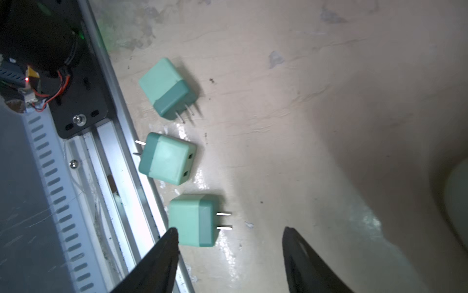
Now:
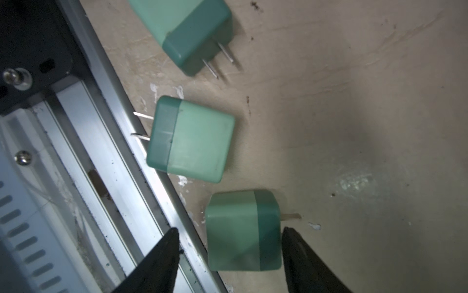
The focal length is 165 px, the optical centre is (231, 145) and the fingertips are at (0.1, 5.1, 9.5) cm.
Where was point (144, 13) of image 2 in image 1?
[145, 90]
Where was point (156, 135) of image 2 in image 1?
[144, 154]
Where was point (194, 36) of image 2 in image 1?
[169, 102]
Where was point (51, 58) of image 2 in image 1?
[97, 109]
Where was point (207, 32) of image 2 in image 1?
[176, 99]
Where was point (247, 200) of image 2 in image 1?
[194, 198]
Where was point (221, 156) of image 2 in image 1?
[179, 168]
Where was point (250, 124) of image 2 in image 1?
[207, 150]
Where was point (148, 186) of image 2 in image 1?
[142, 187]
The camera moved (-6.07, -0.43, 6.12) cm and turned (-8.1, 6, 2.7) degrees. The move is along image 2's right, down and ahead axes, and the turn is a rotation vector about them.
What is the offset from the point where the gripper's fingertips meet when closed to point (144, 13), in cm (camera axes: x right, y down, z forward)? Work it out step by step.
In image 1: (145, 90)
Lens distortion: small
With the camera's turn undone = (145, 90) rotated by (8.1, -6, -2.7) degrees = (112, 63)
Shift in y = 63 - 13 = 50 px
Pixels from centre = 63 - 145 = -82 px
Depth = (focal length * move down - pixels from centre * move ahead) / shift = (165 * (-0.43) - (-82) * 6.12) / 50 = (-70.95 - (-501.84)) / 50 = 430.89 / 50 = 8.6 cm
Right of the camera ≈ -4.6 cm
Down from the camera ≈ -6.4 cm
Offset = (right, down, depth) - fingertips = (-4.6, -6.4, 8.6) - (0.1, 5.1, 9.5) = (-4.7, -11.5, -0.9) cm
Would closing now pinch that exact spot? no
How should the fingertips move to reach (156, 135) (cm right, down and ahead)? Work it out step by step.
In image 1: (144, 154)
Lens distortion: small
With the camera's turn undone = (144, 154) rotated by (8.1, -6, -2.7) degrees = (120, 135)
Shift in x = 120 - 156 = -36 px
Pixels from centre = 120 - 231 = -111 px
Depth = (focal length * move right - pixels from centre * move ahead) / shift = (165 * (-6.07) - (-111) * 6.12) / (-36) = (-1001.55 - (-679.32)) / (-36) = -322.23 / (-36) = 9.0 cm
Right of the camera = (x - centre x) * depth / focal length = (156 - 231) * 9.0 / 165 = -4.1 cm
Down from the camera = (y - centre y) * depth / focal length = (135 - 145) * 9.0 / 165 = -0.5 cm
Offset = (right, down, depth) - fingertips = (-4.1, -0.5, 9.0) - (0.1, 5.1, 9.5) = (-4.2, -5.6, -0.5) cm
Would closing now pinch that exact spot? no
